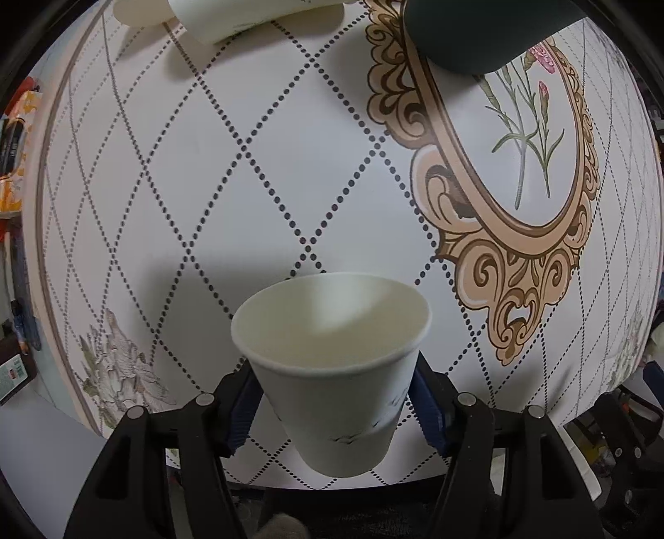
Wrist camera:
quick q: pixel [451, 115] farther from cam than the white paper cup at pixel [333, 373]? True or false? True
